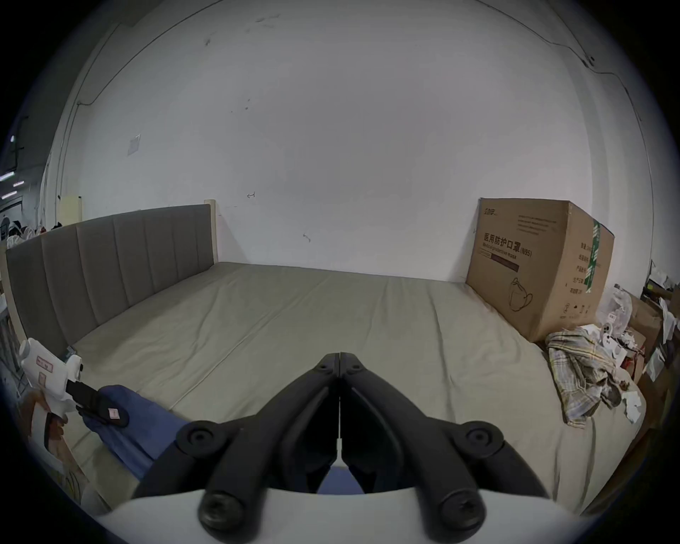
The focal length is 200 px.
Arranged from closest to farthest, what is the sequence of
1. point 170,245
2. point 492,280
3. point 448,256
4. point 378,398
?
point 378,398 < point 170,245 < point 492,280 < point 448,256

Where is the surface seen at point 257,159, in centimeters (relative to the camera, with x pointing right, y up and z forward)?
(-44.5, 60.8, 91.8)

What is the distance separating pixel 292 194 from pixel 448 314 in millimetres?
903

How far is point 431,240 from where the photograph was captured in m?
0.985

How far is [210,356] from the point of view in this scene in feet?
1.233

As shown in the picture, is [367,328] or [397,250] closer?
[367,328]

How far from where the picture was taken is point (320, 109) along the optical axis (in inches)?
32.04

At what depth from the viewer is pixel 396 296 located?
0.789 meters

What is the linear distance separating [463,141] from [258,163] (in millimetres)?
1109

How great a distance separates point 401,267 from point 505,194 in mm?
785

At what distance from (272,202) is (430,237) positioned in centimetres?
85.3

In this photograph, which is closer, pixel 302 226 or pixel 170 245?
pixel 170 245

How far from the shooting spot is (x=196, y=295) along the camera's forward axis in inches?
25.46

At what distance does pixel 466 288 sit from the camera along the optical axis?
92.3 cm

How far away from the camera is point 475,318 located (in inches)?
24.50

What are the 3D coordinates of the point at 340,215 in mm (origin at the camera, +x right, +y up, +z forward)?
(2, 286, 986)

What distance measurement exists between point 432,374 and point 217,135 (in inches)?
58.43

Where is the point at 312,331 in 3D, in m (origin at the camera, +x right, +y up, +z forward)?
(-0.075, -0.160, 0.526)

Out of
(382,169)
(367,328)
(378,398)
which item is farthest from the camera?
(382,169)

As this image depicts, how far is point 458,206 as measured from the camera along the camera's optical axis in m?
0.915

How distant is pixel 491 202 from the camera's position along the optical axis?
2.576 feet

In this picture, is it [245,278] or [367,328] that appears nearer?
[367,328]

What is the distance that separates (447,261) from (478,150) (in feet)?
2.187
